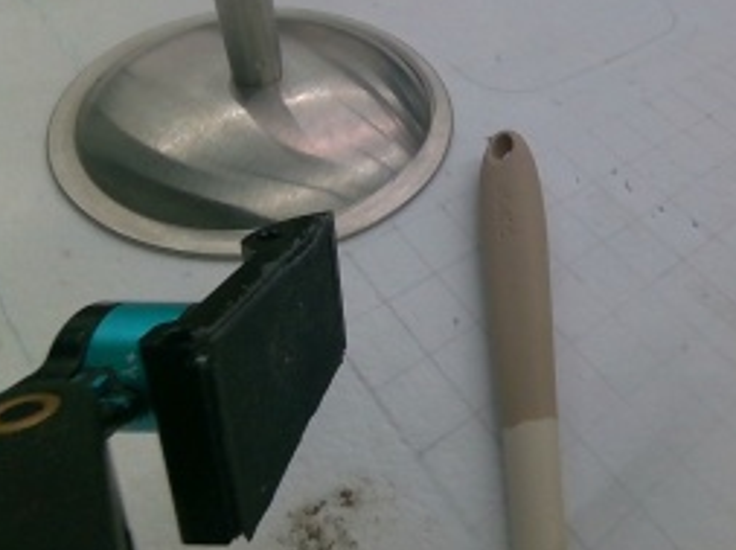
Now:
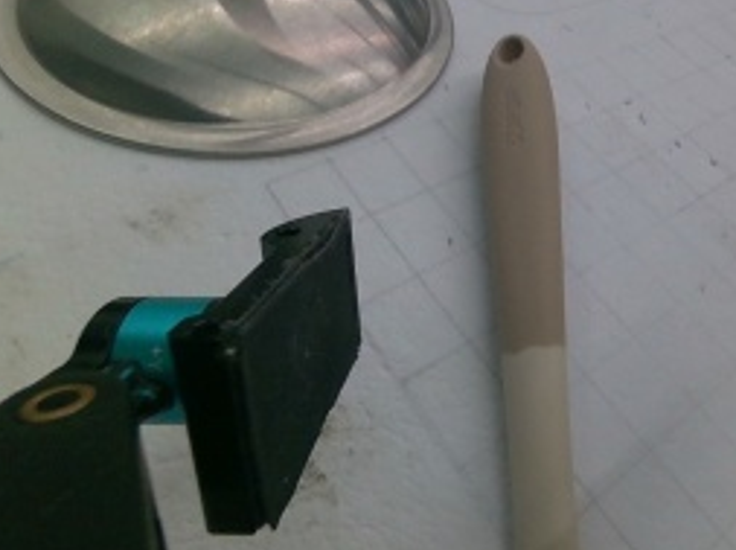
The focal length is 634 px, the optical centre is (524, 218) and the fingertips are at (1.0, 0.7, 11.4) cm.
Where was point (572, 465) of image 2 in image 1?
[567, 523]
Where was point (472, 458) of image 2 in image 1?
[481, 520]
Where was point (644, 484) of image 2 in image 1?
[633, 535]
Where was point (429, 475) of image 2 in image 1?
[444, 538]
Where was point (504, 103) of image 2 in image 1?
[496, 198]
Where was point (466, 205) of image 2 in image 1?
[469, 285]
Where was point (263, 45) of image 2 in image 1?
[287, 146]
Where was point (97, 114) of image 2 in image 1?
[148, 228]
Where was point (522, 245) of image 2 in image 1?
[517, 325]
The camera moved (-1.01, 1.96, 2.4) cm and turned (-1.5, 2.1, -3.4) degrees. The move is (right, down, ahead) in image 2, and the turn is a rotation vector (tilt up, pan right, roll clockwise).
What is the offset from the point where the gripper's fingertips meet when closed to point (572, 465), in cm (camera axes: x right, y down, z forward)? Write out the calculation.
Same point in image 1: (567, 523)
Lens distortion: small
Corrected for the turn = (567, 523) rotated by (1.5, -2.1, 3.4) degrees = (526, 504)
Disparity in x = 526 - 572 = -46 px
Pixels from centre = 526 - 524 = 2 px
Depth = (focal length × move right - pixels from centre × move ahead) / disparity = (634 × (-1.01) - 2 × 2.4) / (-46) = (-640.34 - 4.8) / (-46) = -645.14 / (-46) = 14.0 cm
Right of the camera = (x - centre x) × depth / focal length = (572 - 524) × 14.0 / 634 = 1.1 cm
Down from the camera = (y - centre y) × depth / focal length = (465 - 218) × 14.0 / 634 = 5.5 cm
From the fingertips = (right, down, depth) - fingertips = (1.1, 5.5, 14.0) - (1.0, 0.7, 11.4) = (0.1, 4.8, 2.6) cm
If I closed now, would that point be between the fingertips? no
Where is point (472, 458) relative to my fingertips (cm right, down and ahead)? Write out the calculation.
Same point in image 1: (481, 520)
Lens distortion: small
Corrected for the turn = (481, 520) rotated by (1.5, -2.1, 3.4) degrees = (441, 497)
Disparity in y = 497 - 458 = 39 px
Pixels from centre = 497 - 218 = 279 px
Depth = (focal length × move down - pixels from centre × move ahead) / disparity = (634 × 1.96 - 279 × 2.4) / 39 = (1242.64 - 669.6) / 39 = 573.04 / 39 = 14.7 cm
Right of the camera = (x - centre x) × depth / focal length = (472 - 524) × 14.7 / 634 = -1.2 cm
Down from the camera = (y - centre y) × depth / focal length = (458 - 218) × 14.7 / 634 = 5.6 cm
From the fingertips = (right, down, depth) - fingertips = (-1.2, 5.6, 14.7) - (1.0, 0.7, 11.4) = (-2.2, 4.9, 3.3) cm
If I closed now, would that point be between the fingertips? no
